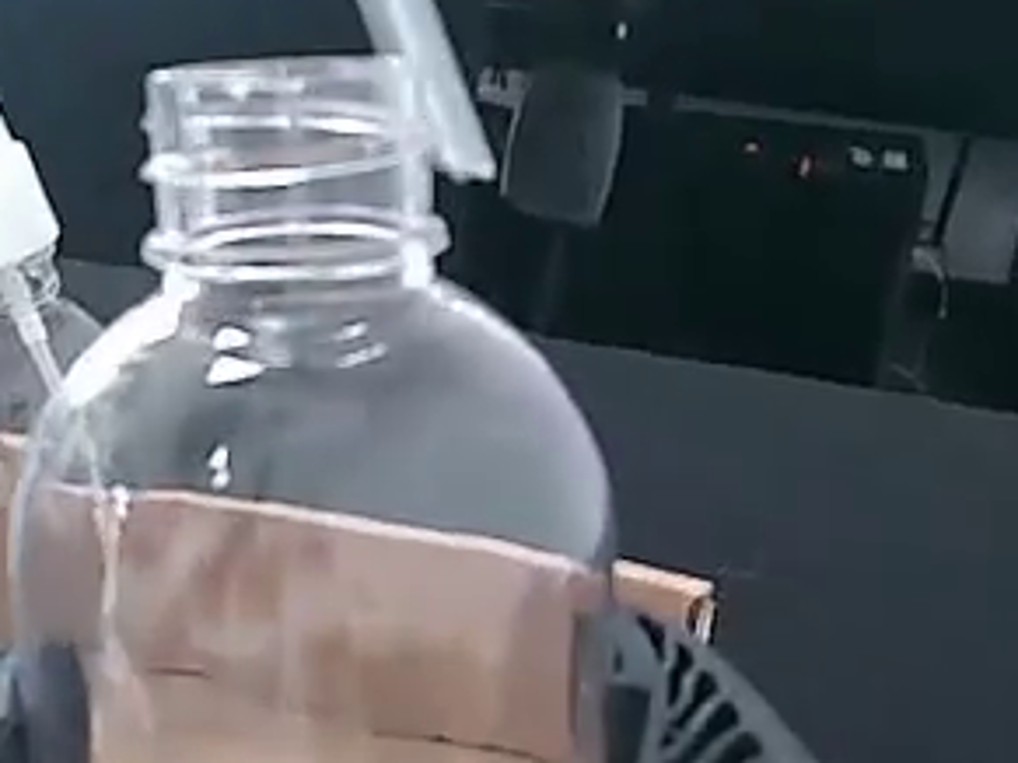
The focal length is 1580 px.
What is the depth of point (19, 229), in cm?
26.6
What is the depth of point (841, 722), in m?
0.33
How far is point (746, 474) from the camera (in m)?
0.41
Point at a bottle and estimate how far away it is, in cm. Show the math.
Pixel: (313, 509)
Opposite edges: (26, 647), (596, 647)
Span in the image = 596 − 26 = 570 px
Actual span ≈ 4.2 cm
Depth = focal length × actual span / span in the image = 1580 × 4.2 / 570 = 11.6 cm
